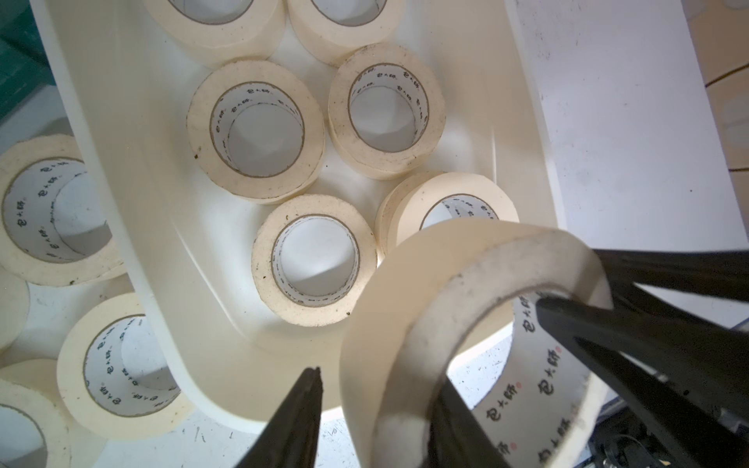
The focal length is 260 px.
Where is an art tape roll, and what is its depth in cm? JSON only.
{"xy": [386, 65], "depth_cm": 25.3}
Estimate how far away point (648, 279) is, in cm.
8.4
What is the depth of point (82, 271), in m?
0.212
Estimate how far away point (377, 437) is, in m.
0.071
